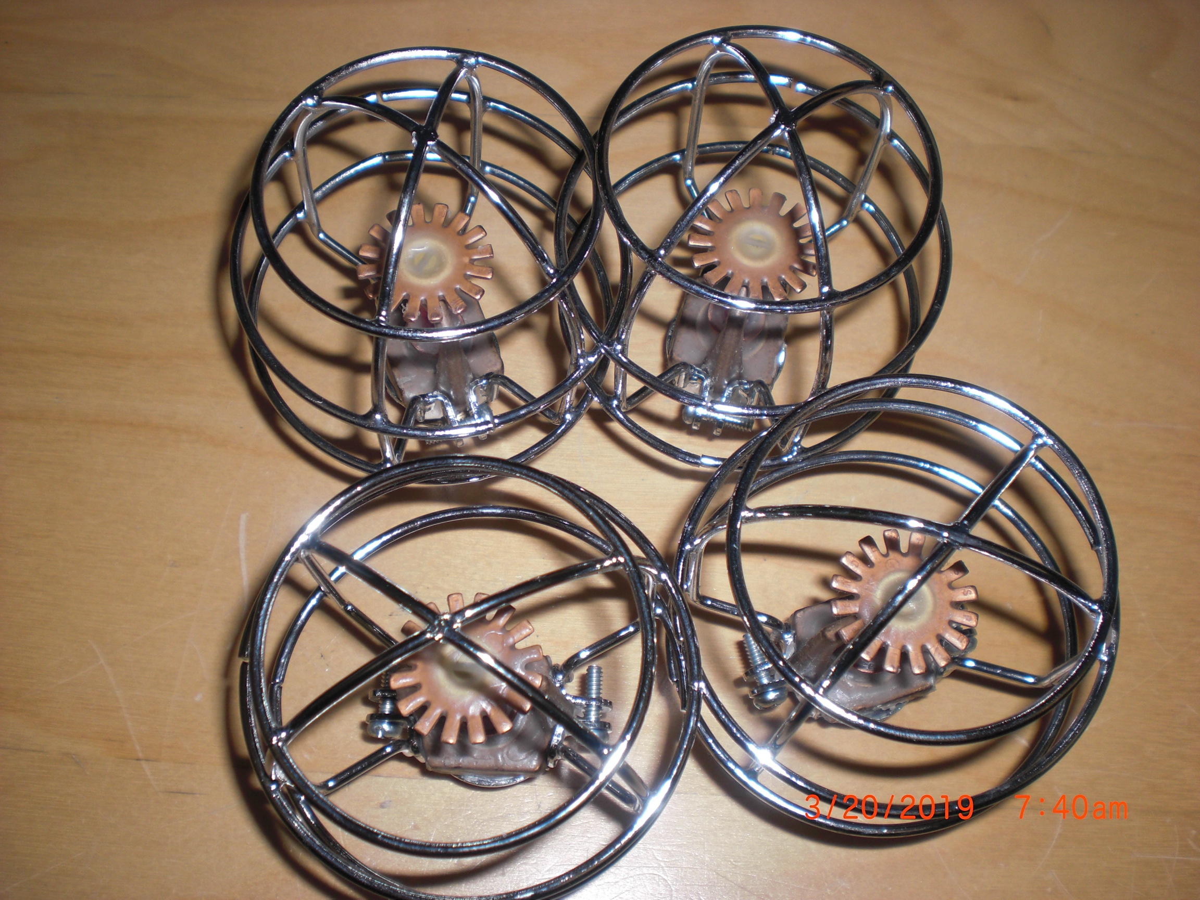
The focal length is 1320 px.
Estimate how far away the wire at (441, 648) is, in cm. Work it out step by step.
Opposite edges: (239, 674), (702, 674)
Physical span ≈ 8.5 cm
Apparent span = 702 - 239 = 463 px
Depth = focal length * physical span / apparent span = 1320 * 8.5 / 463 = 24.2 cm
